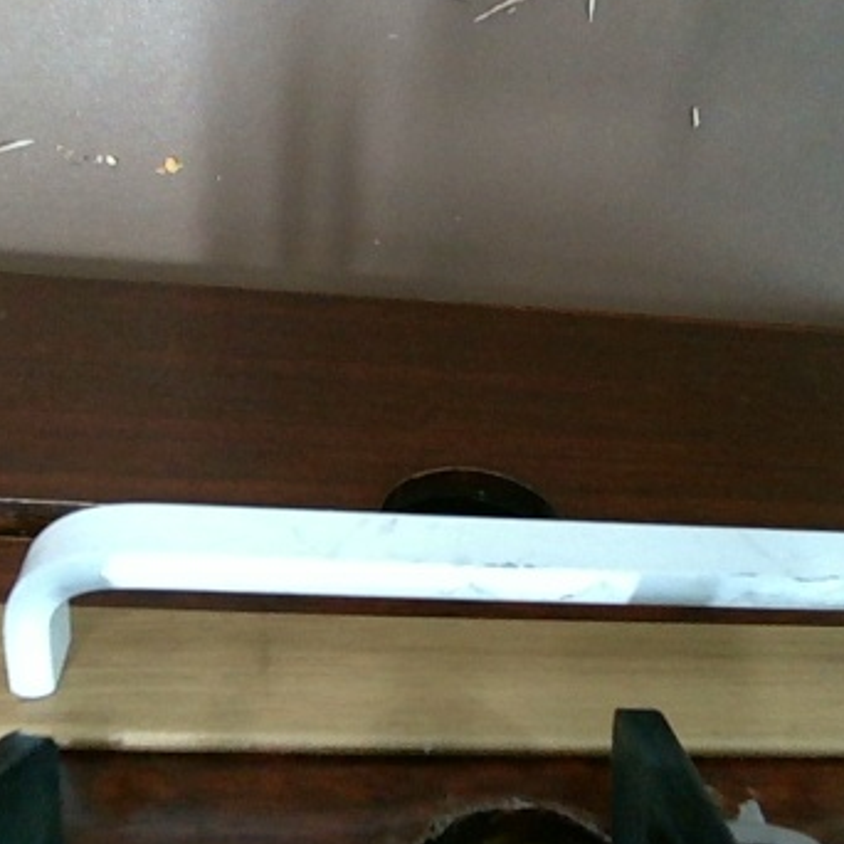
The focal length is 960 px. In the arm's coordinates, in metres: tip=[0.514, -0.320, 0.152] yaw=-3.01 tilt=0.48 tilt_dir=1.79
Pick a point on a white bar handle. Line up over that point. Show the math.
White bar handle: at (114, 546)
Going straight down, the gripper lands at: (334, 298)
Error right in the image ≈ -0.031 m
Error up in the image ≈ 0.041 m (measured parallel to the ground, though from here the point appears below the landing spot)
Image right, in the arm's axes = (cos(yaw), sin(yaw)) = (cos(-3.01), sin(-3.01)) = (-0.991, -0.131)
Image up, in the arm's axes = (-sin(yaw), cos(yaw)) = (0.131, -0.991)
Move = error right × image right + error up × image up = -0.031 × (-0.991, -0.131) + 0.041 × (0.131, -0.991) = (0.036, -0.037) m
New position = tip + move = (0.514, -0.320) + (0.036, -0.037) = (0.550, -0.357) m
Length of the move = √(0.036² + (-0.037)²) = 0.052 m
Lined up to begin with (within 0.02 m)? 0.052 ≥ 0.02, so no
